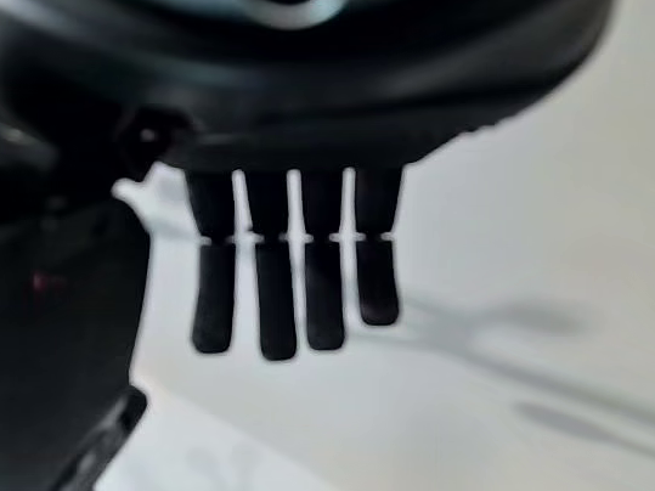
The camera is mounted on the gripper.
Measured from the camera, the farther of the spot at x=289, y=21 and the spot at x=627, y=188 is the spot at x=627, y=188.
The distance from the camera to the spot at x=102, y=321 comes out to 0.07 m.
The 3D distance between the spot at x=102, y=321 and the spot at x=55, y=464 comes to 0.03 m.
